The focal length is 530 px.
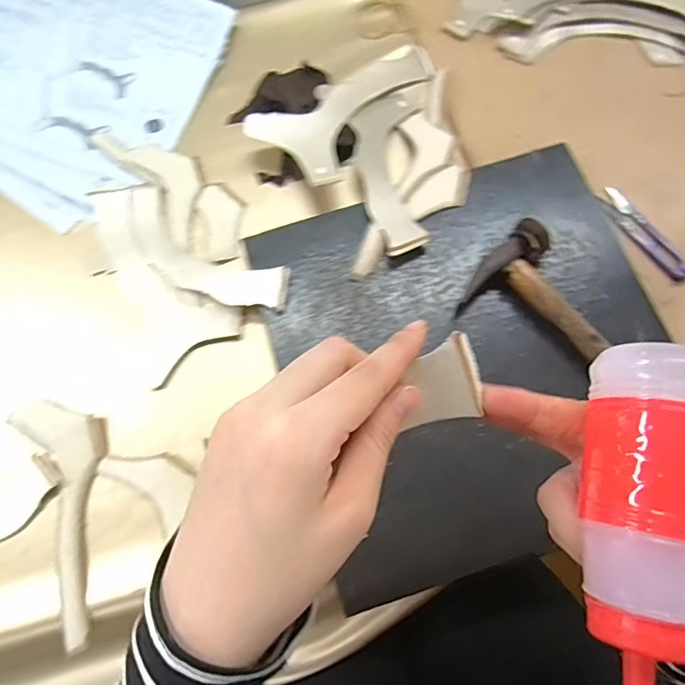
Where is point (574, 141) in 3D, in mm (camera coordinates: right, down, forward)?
(216, -187, 491)

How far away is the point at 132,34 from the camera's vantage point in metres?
0.511

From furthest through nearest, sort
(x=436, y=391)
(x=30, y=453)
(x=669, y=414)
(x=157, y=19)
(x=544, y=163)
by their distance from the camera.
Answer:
(x=157, y=19)
(x=544, y=163)
(x=30, y=453)
(x=436, y=391)
(x=669, y=414)

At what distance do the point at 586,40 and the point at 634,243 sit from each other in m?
0.214

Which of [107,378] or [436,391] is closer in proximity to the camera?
[436,391]

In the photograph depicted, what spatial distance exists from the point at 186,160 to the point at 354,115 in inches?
6.28

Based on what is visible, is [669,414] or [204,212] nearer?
[669,414]

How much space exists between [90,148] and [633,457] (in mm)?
508

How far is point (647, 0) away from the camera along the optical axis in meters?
0.529

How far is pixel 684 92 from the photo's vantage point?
1.641 feet

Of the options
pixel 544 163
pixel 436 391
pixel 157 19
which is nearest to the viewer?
pixel 436 391

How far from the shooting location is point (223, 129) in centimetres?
50.0

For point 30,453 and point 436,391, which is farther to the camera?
point 30,453

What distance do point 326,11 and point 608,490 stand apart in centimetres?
53.0

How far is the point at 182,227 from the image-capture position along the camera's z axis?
0.470 metres

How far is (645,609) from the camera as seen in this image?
0.181m

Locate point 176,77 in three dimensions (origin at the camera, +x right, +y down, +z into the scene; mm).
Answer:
(-160, -255, 508)

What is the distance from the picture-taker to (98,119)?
501mm

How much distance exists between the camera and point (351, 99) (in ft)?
1.600

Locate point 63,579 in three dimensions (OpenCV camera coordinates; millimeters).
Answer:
(-203, 173, 385)

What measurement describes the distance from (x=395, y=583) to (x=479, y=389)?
0.202 metres

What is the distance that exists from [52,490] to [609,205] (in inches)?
20.51

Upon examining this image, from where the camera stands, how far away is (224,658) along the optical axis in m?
0.185
